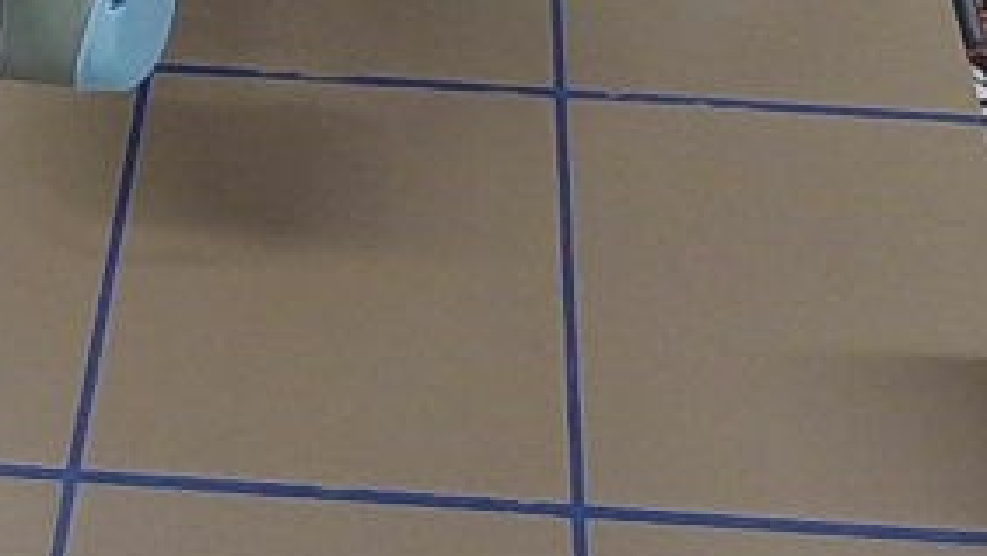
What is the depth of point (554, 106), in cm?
122.8
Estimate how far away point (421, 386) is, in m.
1.064
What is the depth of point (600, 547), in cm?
99.1
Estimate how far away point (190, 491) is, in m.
1.015
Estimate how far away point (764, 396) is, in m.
1.064
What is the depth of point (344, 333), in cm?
109.1
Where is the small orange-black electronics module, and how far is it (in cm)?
(985, 15), 138.4 cm
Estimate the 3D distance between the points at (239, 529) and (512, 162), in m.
0.414
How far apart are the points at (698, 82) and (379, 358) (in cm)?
42.7
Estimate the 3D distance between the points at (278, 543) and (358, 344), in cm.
17.9
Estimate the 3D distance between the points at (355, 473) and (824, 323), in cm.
42.3
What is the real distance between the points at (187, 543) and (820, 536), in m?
0.488
